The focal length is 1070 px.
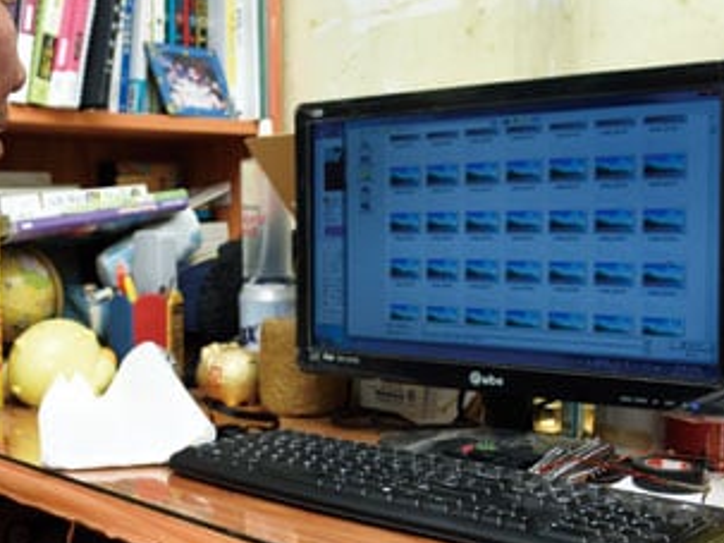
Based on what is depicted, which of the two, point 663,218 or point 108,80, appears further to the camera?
point 108,80

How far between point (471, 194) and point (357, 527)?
0.41m

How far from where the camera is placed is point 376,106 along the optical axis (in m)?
1.18

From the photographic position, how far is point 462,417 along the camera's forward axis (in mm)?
1267

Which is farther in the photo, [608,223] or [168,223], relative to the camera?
[168,223]

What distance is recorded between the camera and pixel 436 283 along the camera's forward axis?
1163mm

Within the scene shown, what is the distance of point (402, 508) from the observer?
85 centimetres

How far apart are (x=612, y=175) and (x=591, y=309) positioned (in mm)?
129

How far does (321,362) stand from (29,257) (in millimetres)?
496

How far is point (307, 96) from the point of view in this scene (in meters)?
1.74

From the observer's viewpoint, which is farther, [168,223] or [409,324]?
[168,223]

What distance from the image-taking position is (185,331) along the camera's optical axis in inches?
58.5

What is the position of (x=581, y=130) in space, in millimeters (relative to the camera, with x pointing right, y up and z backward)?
(208, 135, -1057)

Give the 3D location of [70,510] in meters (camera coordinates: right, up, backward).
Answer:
(-0.26, -0.21, -0.93)

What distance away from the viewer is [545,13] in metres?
1.41

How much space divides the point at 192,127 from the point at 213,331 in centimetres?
32

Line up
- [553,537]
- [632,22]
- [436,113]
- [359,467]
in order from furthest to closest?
[632,22], [436,113], [359,467], [553,537]

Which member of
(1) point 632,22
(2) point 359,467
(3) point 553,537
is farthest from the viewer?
(1) point 632,22

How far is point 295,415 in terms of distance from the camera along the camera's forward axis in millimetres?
1298

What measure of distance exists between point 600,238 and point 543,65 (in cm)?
43

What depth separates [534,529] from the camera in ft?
2.60

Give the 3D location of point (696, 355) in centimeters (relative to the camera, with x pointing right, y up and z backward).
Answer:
(30, -7, -100)

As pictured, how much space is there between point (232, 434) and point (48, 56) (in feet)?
2.01
